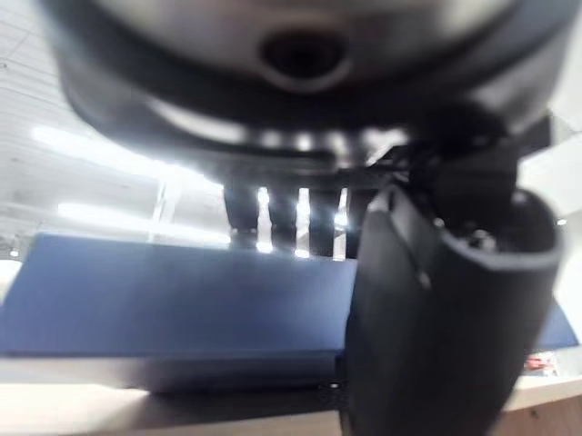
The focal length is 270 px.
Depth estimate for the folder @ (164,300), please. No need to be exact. 8 cm
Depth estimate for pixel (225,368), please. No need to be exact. 8 cm
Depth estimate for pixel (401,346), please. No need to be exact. 5 cm
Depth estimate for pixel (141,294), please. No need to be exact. 8 cm
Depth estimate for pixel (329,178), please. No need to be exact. 7 cm
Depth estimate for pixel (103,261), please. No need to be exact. 8 cm
